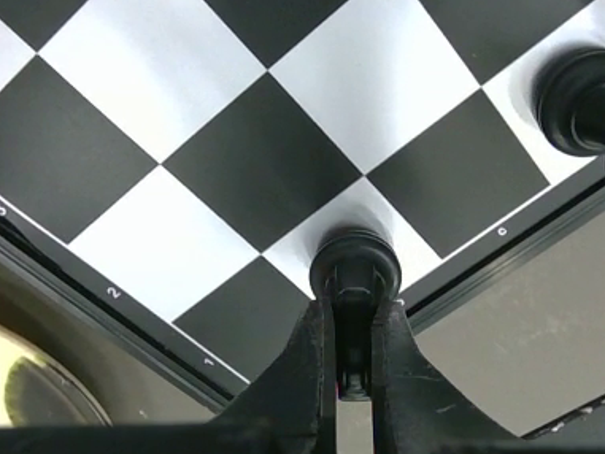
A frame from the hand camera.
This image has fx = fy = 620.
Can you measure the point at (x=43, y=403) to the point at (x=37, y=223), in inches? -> 3.1 in or so.
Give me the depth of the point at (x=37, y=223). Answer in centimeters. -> 16.3 cm from the camera.
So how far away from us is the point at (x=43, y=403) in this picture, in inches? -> It's about 8.3 in away.
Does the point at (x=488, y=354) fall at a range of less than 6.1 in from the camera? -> No
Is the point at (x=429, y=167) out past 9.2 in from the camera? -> No
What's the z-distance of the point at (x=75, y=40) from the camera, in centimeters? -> Close to 14.0 cm.
